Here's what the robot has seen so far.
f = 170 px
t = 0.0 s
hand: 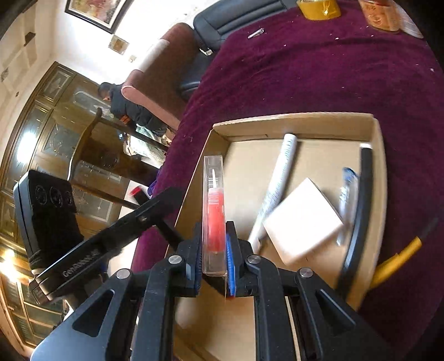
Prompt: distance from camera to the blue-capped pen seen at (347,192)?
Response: about 4.6 in

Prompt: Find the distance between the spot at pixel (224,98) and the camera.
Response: about 11.5 in

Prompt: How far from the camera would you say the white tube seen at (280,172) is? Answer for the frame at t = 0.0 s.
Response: about 6.4 in

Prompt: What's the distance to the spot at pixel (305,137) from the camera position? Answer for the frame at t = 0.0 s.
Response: about 6.3 in

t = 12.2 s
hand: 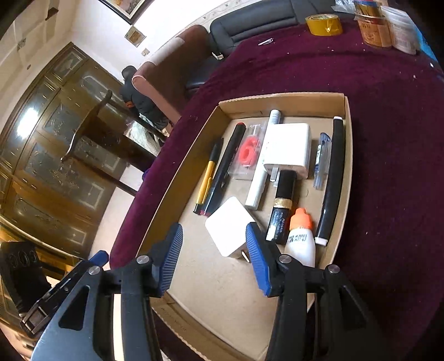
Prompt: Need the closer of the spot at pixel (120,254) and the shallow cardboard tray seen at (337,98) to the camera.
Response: the shallow cardboard tray seen at (337,98)

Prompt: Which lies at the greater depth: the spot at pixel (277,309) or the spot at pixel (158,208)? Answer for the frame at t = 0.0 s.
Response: the spot at pixel (158,208)

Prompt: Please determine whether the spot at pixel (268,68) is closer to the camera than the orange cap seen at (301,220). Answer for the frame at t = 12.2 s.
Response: no

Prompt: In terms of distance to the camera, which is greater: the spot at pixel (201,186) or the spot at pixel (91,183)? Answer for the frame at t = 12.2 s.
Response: the spot at pixel (91,183)

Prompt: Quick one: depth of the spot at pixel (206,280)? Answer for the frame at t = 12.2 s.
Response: about 6.7 in

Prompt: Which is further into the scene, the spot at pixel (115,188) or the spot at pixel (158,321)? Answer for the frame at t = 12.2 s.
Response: the spot at pixel (115,188)

